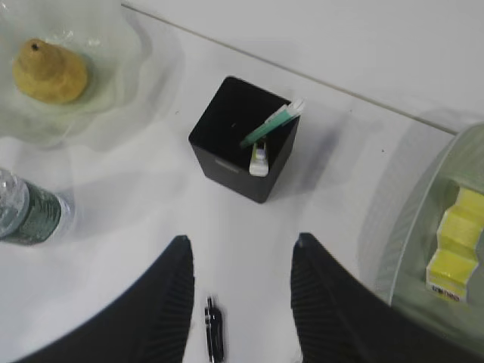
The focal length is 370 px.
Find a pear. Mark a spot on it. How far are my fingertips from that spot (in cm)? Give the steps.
Where the fingertips would meet: at (239, 245), depth ~ 12.1 cm
Pear: at (49, 72), depth ~ 38.7 cm
Forward = object depth - fingertip depth = 38.7 - 12.1 = 26.6 cm
Right of the fingertips ~ -20.0 cm
Down from the fingertips ~ -12.4 cm
Straight-line distance = sqrt(forward**2 + right**2 + down**2) = sqrt(26.6**2 + (-20.0)**2 + (-12.4)**2) = 35.5 cm
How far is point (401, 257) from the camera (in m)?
0.277
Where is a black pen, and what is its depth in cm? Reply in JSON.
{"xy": [212, 311], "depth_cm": 35.4}
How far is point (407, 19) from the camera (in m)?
0.456
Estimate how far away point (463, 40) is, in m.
0.440
